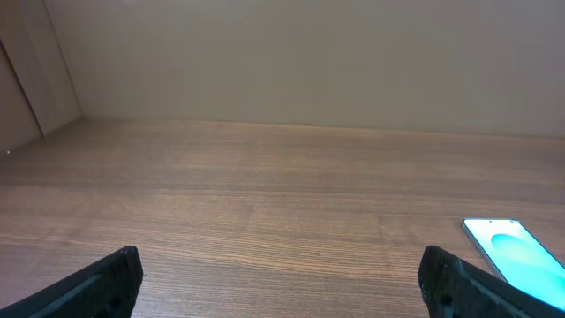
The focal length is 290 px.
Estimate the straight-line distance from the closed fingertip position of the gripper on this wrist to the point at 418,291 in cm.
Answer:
24.4

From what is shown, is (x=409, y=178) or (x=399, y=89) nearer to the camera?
(x=409, y=178)

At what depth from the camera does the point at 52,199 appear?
1.312 ft

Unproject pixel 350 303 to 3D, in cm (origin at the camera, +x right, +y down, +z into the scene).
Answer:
(6.4, 13.4, 26.6)

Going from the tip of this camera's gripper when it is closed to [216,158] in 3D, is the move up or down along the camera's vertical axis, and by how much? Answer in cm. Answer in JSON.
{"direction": "up", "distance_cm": 3.6}

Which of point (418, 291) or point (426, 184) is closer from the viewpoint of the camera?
point (418, 291)

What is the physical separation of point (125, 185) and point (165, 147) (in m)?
0.120

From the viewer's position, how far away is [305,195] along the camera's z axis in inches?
16.15

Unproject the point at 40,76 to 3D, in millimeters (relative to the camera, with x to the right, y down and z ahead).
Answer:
(-490, -169, 571)

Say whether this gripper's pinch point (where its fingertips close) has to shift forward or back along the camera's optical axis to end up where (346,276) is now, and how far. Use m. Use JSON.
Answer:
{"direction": "forward", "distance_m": 0.197}

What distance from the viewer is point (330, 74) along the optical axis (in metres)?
0.577

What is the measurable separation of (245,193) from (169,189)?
114 mm

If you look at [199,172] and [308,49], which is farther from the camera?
[308,49]

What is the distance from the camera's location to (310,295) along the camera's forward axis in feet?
0.896

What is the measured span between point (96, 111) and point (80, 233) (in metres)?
0.441

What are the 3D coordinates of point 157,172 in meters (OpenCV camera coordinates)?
(-0.202, 0.020, 0.461)

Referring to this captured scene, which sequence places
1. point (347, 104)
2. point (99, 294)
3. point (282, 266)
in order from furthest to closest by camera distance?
point (347, 104) → point (282, 266) → point (99, 294)

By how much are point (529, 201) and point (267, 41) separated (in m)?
0.502

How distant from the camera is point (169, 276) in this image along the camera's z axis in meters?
0.290

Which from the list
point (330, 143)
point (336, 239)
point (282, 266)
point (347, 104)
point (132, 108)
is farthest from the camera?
point (132, 108)

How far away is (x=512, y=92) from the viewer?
555mm

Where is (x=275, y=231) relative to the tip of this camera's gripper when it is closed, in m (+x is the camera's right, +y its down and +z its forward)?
(-0.008, 0.053, 0.252)

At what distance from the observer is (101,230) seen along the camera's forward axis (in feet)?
1.139

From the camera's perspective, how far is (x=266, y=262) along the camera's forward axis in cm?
30.7

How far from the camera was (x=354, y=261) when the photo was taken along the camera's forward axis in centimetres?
30.9

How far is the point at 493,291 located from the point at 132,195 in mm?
432

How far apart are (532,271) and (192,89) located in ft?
2.048
